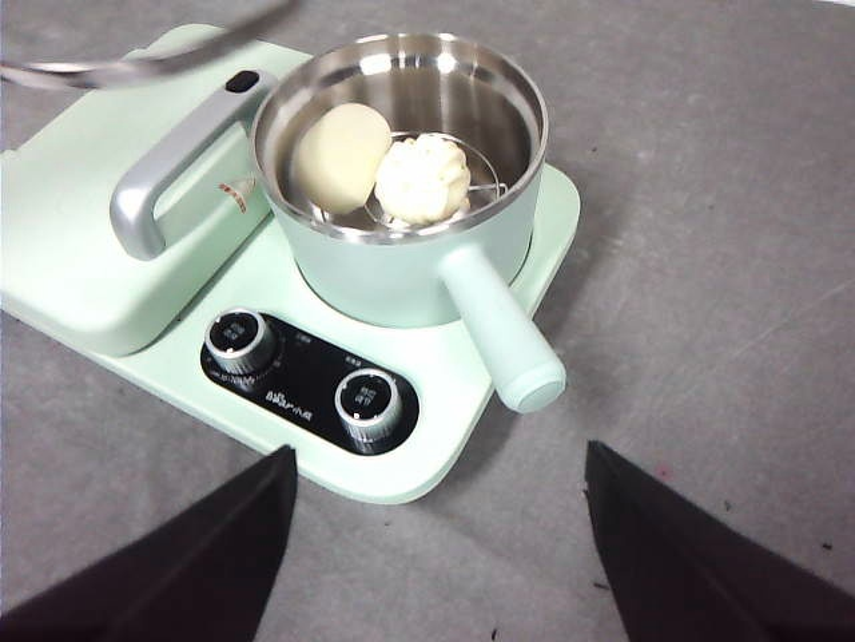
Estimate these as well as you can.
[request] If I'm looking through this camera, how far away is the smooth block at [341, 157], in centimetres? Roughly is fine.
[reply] About 34 cm.
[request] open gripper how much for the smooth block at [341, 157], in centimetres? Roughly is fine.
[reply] About 6 cm.
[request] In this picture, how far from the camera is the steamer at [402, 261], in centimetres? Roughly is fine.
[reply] About 30 cm.
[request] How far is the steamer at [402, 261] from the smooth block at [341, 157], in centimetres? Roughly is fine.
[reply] About 8 cm.
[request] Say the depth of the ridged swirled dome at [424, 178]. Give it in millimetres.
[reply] About 332 mm.
